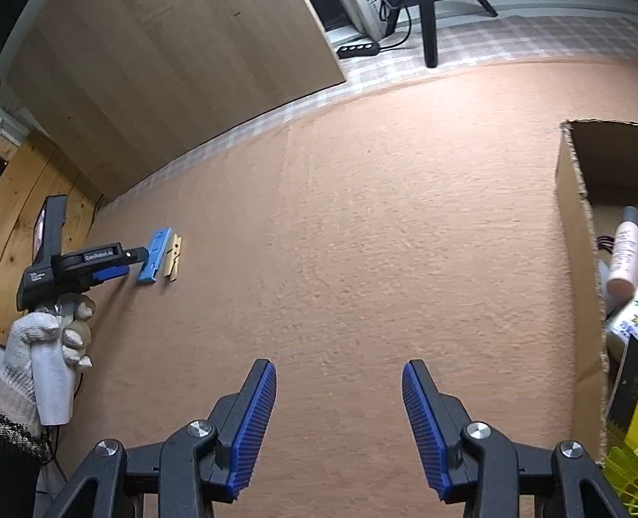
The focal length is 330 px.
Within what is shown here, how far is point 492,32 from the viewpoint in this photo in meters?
0.307

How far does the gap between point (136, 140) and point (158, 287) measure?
0.287m

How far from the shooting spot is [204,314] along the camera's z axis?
295mm

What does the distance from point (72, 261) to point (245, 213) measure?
0.194 meters

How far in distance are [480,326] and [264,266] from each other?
0.604ft

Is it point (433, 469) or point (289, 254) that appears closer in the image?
point (433, 469)

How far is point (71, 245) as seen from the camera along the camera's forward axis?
0.552 m

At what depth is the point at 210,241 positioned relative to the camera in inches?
13.38

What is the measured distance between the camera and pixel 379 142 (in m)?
0.288

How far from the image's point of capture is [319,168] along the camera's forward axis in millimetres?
310

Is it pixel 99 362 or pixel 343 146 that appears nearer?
pixel 343 146

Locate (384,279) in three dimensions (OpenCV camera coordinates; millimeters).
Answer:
(46, 14, 225)

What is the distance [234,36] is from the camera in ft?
1.075

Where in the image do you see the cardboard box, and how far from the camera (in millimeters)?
[573,246], 149 millimeters

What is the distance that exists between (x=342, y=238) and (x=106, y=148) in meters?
0.503

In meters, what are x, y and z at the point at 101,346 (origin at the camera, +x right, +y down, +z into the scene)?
(-0.315, 0.117, 0.376)

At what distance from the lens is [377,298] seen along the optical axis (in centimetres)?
22.0

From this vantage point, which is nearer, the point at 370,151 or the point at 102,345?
the point at 370,151
